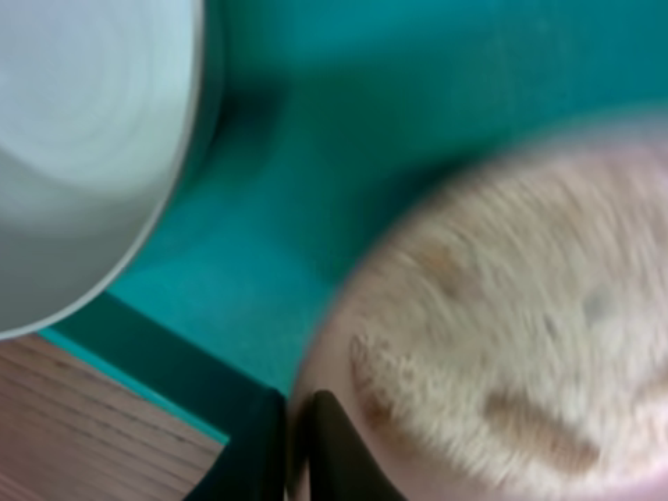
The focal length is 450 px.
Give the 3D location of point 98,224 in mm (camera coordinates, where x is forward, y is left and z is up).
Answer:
(112, 61, 7)

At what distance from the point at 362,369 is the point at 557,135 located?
2.89 inches

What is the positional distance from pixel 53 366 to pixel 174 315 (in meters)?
0.054

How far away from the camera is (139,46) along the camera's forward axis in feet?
0.348

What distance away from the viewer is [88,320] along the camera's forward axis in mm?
125

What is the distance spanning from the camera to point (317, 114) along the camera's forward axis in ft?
0.374

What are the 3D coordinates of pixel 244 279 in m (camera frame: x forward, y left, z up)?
(0.128, 0.026, -0.008)

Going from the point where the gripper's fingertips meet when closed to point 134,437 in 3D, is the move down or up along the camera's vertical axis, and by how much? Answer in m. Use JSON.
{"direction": "down", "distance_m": 0.031}

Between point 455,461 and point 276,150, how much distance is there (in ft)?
0.313

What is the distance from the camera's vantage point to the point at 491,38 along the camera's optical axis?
10.7 centimetres

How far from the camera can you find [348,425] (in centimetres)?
7.7

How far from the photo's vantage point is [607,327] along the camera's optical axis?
115 millimetres

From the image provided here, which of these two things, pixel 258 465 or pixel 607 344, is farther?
pixel 607 344

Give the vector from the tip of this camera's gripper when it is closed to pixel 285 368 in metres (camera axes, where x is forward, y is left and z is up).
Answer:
(0.039, 0.006, 0.000)

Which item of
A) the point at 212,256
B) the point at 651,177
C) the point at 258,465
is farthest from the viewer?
the point at 212,256

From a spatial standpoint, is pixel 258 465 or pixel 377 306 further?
pixel 377 306

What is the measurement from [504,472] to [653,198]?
7.8 centimetres

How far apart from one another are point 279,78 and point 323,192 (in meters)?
0.031

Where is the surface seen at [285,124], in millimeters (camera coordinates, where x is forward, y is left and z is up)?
(115, 13, 32)

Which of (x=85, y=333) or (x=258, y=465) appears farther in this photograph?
(x=85, y=333)

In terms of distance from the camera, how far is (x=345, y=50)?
11.0 cm

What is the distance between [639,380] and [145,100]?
0.142m

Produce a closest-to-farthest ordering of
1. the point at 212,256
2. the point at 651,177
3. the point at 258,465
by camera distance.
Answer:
the point at 258,465 < the point at 651,177 < the point at 212,256

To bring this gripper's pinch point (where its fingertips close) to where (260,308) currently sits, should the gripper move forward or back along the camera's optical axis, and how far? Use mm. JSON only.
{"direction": "forward", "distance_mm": 35}

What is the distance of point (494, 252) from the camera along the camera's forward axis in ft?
0.364

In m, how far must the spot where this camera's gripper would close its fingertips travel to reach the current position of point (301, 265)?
0.043

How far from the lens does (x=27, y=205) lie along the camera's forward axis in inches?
4.62
